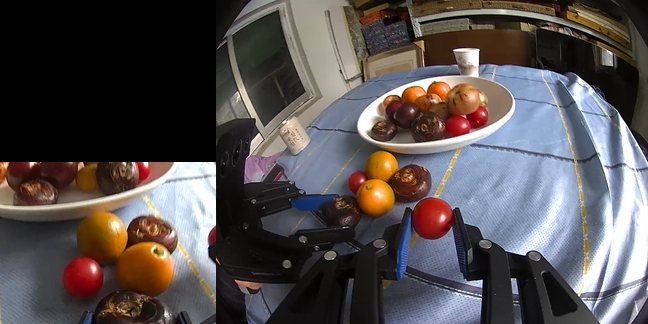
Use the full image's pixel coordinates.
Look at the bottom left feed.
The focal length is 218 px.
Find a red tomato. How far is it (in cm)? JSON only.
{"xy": [83, 277], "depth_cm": 13.4}
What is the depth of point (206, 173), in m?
0.285
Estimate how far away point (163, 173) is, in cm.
20.5
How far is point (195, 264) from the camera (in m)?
0.181
